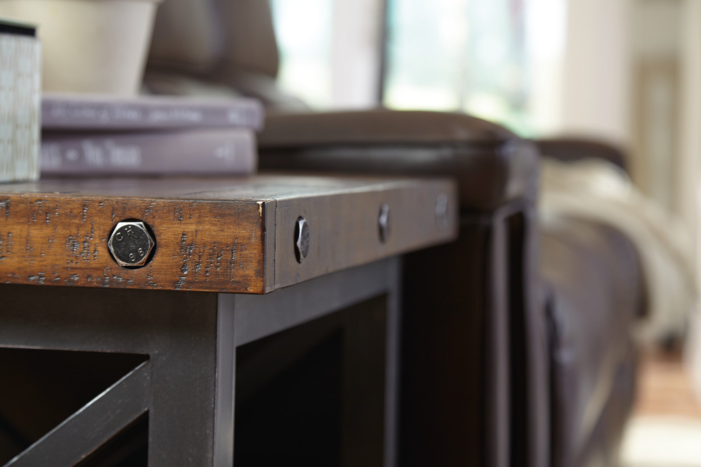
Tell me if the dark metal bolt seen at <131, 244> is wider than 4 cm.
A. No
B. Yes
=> A.
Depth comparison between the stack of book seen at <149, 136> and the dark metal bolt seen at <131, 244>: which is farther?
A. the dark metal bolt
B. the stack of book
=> B.
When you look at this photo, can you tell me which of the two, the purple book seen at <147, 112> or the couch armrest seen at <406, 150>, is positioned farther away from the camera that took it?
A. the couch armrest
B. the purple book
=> A.
